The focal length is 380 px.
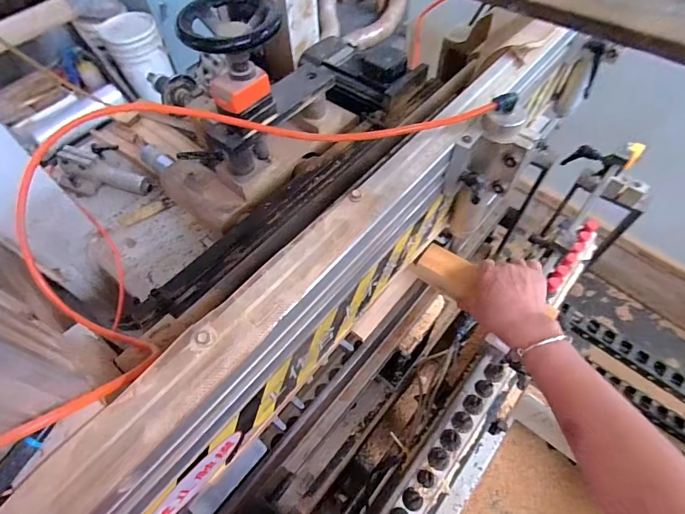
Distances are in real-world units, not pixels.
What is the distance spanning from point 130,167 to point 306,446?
27.84 inches

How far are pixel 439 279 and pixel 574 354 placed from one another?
0.619ft

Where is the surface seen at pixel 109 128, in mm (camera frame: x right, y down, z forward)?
(-550, -304, 901)

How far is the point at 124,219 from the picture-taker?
77.6 centimetres

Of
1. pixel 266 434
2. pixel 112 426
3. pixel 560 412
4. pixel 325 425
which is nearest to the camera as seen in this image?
pixel 112 426

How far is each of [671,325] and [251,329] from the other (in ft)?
5.687

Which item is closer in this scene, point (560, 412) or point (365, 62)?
point (560, 412)

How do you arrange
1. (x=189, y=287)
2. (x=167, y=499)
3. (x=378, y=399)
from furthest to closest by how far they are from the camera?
(x=378, y=399) → (x=189, y=287) → (x=167, y=499)

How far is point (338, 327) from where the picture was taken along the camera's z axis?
0.410 meters

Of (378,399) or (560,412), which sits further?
(378,399)

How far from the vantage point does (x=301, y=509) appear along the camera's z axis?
0.800 meters

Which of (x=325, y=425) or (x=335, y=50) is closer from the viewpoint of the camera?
(x=325, y=425)

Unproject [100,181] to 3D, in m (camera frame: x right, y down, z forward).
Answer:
(-0.515, -0.162, 0.810)

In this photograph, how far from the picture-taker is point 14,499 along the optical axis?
0.211 meters

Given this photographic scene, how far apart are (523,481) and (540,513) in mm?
89

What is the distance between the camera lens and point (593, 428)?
12.88 inches

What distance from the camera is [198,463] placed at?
0.307 metres

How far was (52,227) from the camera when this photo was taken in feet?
2.312

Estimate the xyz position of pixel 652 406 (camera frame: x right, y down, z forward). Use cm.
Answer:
(93.8, 45.2, 116.0)

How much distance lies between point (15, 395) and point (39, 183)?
57.5cm

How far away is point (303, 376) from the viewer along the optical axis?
400 mm

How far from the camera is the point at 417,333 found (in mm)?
701

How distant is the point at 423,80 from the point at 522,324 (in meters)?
0.543
